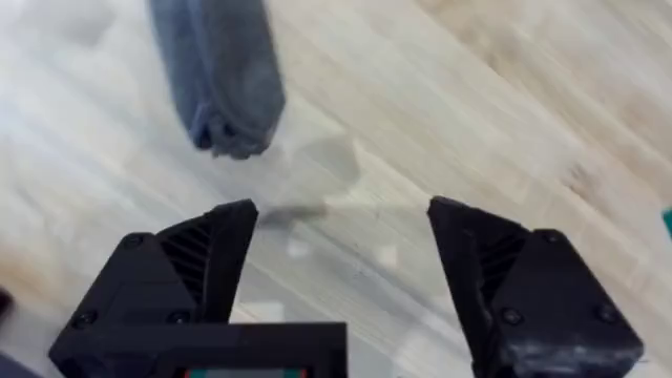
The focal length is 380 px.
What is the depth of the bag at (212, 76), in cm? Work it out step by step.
Real size ≈ 8.7 cm
Edge pixels: (170, 86), (277, 61)
Size in the image = √((277 - 170)² + (86 - 61)²) = 110 px
Distance = focal length × real size / size in the image = 380 × 8.7 / 110 = 30.1 cm
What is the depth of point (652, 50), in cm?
39.9
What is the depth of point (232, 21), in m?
0.286
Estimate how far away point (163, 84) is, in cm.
33.0
